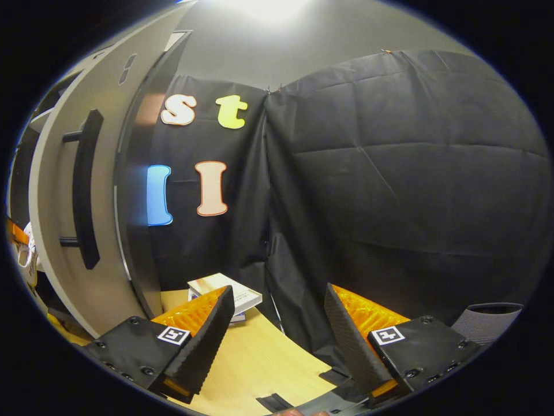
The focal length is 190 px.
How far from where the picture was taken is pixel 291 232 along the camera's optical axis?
0.882 metres

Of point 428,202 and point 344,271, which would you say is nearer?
point 428,202

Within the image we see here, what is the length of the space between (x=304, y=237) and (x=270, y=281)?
41.2 cm

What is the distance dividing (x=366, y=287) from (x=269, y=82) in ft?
4.775

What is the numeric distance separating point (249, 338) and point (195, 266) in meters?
0.505

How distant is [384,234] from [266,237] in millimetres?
660

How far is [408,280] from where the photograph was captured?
17.69 inches

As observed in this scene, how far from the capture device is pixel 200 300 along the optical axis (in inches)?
4.31

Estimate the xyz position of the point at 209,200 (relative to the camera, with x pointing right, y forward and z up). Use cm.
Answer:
(-33.6, 87.8, 4.2)

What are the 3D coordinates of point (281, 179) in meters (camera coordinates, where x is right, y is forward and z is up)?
(0.024, 0.897, 0.157)

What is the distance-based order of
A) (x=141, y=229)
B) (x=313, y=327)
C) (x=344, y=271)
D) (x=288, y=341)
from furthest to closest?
(x=313, y=327)
(x=344, y=271)
(x=288, y=341)
(x=141, y=229)

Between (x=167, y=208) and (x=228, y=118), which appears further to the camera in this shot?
(x=228, y=118)

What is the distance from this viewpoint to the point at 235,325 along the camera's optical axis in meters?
0.545

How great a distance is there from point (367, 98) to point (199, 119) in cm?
78.1

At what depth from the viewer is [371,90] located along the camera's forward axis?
1.604 ft

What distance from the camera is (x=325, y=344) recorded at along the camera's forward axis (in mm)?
729

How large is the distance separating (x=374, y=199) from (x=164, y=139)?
0.893m

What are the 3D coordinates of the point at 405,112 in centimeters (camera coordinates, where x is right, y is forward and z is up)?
(41.6, 41.5, 35.9)

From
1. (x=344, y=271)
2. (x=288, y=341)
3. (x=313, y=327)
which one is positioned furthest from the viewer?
(x=313, y=327)

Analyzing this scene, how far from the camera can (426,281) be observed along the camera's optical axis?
0.402m

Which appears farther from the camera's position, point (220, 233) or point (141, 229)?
point (220, 233)

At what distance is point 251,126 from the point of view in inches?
38.60

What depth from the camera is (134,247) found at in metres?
0.292
